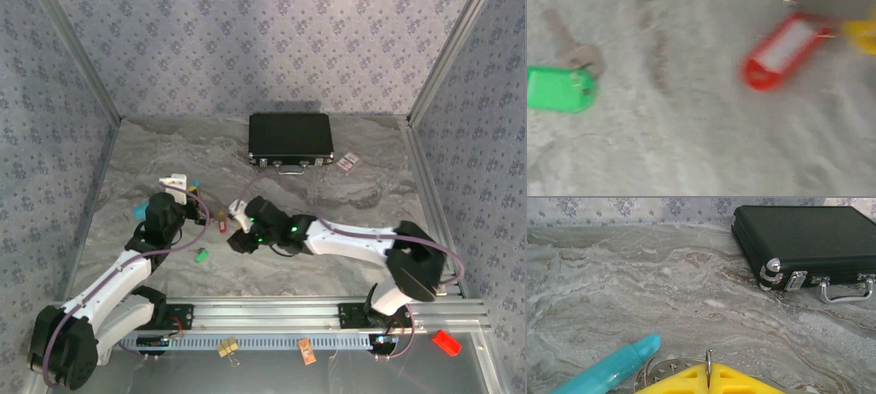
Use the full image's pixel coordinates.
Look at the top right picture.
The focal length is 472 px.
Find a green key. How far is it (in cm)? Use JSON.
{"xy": [554, 88], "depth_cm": 24.4}
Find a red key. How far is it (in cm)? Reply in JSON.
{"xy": [785, 51], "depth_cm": 20.7}
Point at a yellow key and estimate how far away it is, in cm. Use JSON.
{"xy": [875, 29], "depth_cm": 20.8}
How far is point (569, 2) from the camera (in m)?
0.264
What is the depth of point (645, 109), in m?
0.230
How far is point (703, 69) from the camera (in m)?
0.230
